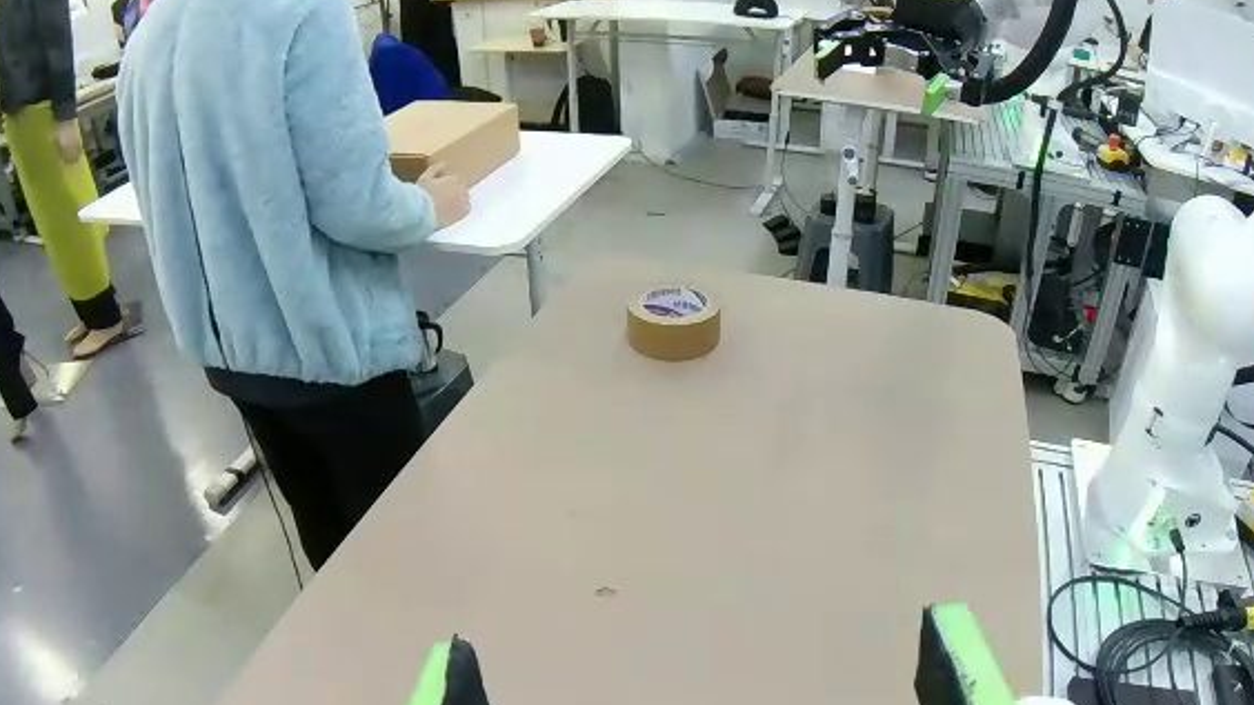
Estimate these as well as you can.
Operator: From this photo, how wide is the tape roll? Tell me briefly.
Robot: It measures about 10.5 centimeters.
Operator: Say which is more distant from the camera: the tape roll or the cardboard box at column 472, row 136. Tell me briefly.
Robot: The cardboard box is further away.
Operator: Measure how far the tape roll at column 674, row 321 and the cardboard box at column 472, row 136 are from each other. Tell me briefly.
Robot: approx 69.3 centimeters
